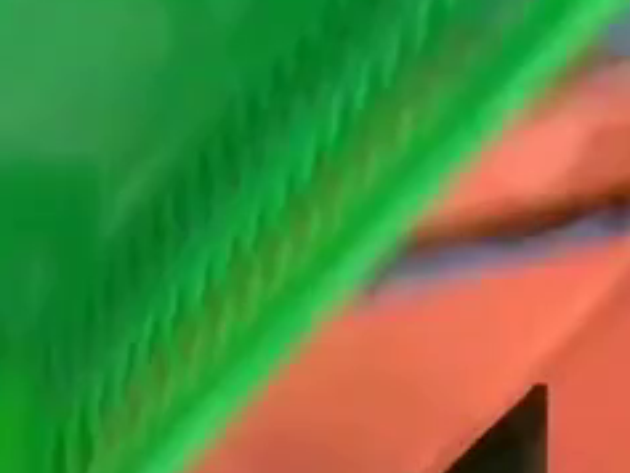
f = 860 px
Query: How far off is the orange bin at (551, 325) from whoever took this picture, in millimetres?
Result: Around 211 mm.
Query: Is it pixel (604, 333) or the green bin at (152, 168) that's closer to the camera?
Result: The green bin at (152, 168) is closer to the camera.
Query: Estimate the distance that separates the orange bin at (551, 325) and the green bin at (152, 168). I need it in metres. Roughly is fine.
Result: 0.10 m or so.
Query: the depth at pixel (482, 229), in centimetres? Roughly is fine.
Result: Roughly 19 cm.
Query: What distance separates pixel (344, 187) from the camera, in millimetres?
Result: Around 132 mm.
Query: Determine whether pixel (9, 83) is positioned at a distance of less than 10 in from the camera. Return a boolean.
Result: True
